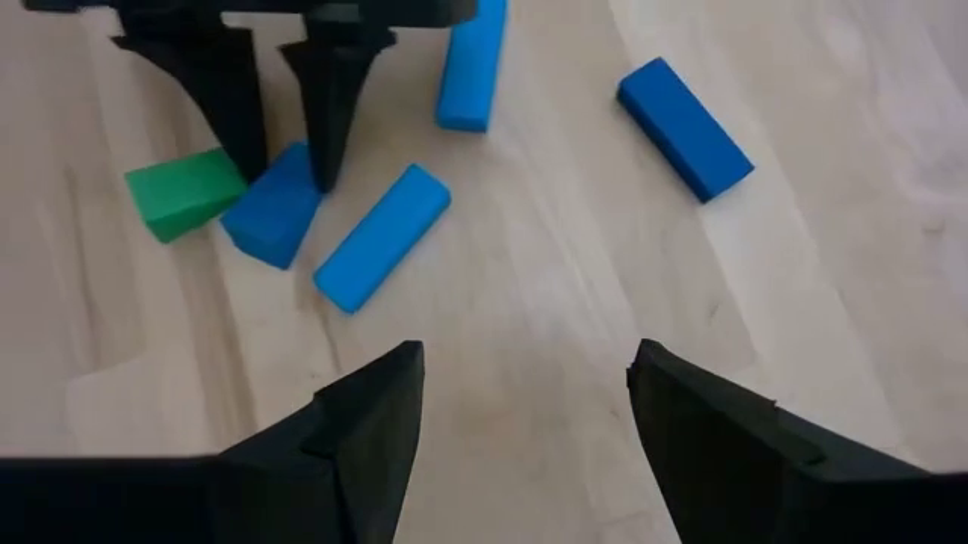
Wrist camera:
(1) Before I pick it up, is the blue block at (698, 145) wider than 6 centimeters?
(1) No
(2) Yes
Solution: (1)
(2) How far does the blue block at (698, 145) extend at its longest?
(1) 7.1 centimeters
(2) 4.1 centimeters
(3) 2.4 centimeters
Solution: (1)
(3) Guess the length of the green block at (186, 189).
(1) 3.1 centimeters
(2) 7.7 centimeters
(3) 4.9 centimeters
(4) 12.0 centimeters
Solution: (3)
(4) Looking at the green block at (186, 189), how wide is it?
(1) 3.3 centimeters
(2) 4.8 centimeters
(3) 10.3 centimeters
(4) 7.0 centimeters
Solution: (1)
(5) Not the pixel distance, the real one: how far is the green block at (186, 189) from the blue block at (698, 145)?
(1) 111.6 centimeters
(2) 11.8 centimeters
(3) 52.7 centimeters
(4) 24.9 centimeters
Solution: (4)
